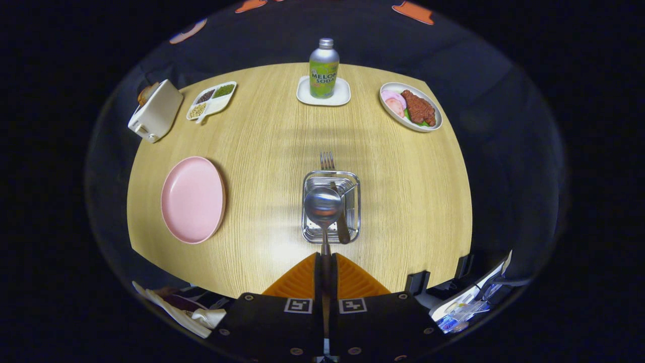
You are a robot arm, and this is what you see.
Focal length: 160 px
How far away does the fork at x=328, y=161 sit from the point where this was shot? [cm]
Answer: 32.1 centimetres
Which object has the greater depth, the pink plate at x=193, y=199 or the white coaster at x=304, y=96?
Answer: the white coaster
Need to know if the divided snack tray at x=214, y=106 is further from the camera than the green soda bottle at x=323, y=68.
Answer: yes
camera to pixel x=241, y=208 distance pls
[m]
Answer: 0.288 metres
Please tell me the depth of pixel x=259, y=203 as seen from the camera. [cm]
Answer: 29.4 centimetres
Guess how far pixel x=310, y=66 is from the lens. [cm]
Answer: 24.6 centimetres
